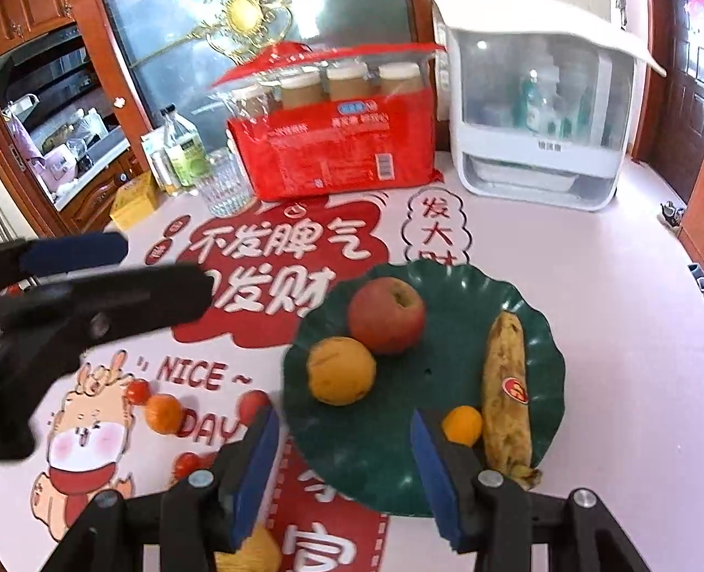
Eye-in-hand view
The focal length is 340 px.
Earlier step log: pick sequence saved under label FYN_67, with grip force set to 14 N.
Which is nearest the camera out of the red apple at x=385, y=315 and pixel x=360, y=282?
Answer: The red apple at x=385, y=315.
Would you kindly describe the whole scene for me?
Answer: A gripper is held over a pale tabletop decorated with red graphics, Chinese writing and a cartoon animal. Various fruits are on the table, some of them on a plate with a wavy rim. Behind them are a red package, a clear-fronted white container, and some bottles and a glass.
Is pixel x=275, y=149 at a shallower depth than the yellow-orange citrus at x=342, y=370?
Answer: No.
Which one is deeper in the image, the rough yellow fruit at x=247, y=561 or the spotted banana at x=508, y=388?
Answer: The spotted banana.
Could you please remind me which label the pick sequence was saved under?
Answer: FYN_67
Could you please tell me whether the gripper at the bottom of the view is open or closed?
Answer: It is open.
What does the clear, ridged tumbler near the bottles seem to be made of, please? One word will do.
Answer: Glass
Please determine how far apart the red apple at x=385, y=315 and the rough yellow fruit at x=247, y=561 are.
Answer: 20.5 cm.
